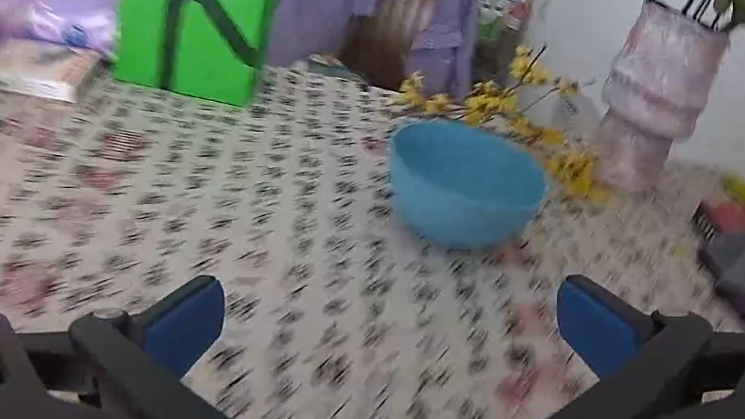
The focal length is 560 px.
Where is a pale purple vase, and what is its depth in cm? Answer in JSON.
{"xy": [667, 62], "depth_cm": 62.9}
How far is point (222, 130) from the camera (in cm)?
59.3
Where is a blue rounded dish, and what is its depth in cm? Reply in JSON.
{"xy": [492, 184], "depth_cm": 56.1}
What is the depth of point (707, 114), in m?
1.060
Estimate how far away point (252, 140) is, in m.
0.589
